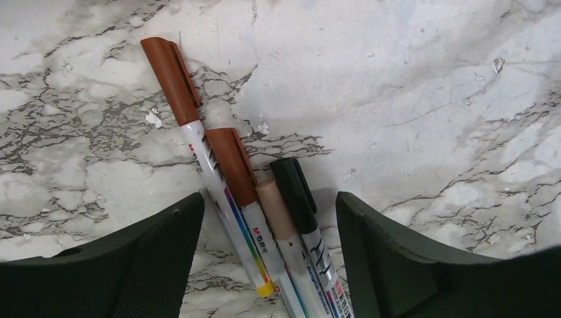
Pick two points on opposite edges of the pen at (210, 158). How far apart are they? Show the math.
Actual span ≈ 14.2 cm
Endpoints: (155, 37), (271, 293)
Span in the image = √((271 − 155)² + (293 − 37)²) = 281 px
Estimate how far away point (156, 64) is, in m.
0.133
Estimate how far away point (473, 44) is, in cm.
15.1
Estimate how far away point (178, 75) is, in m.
0.136
